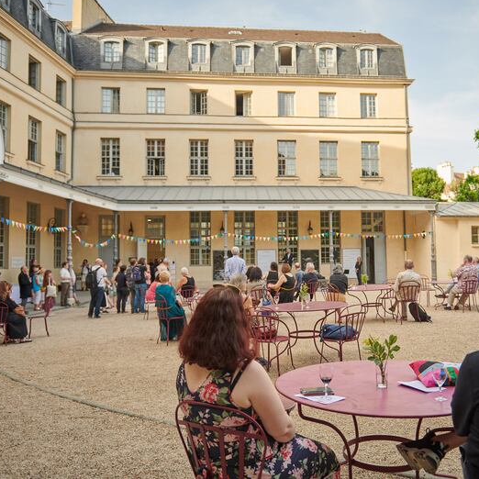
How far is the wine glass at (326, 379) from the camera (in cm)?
266.1
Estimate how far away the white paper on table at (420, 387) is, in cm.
269.5
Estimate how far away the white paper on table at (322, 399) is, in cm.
251.4
